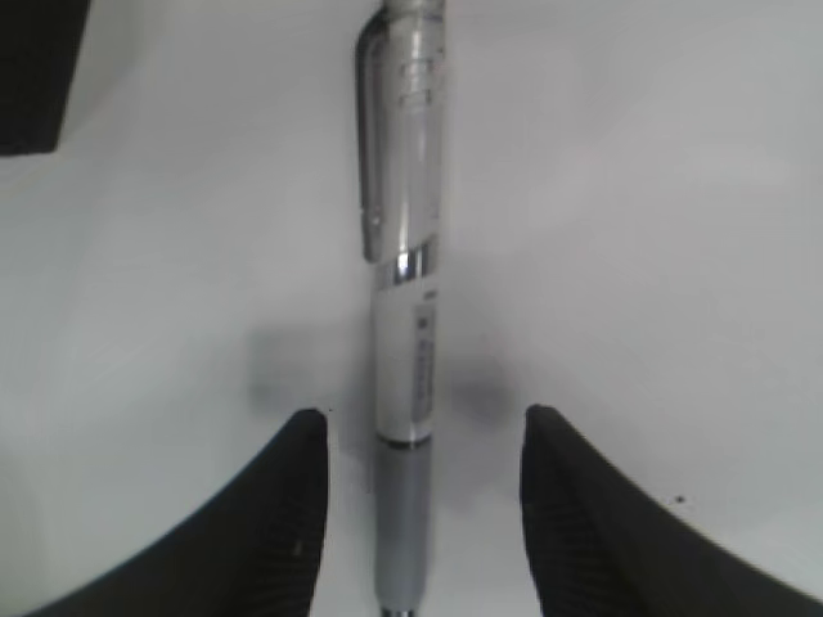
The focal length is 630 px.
Work out how far the gripper fingertips are from the silver pen located at <400, 321>.
Options: 5.1 cm | 2.6 cm
2.6 cm

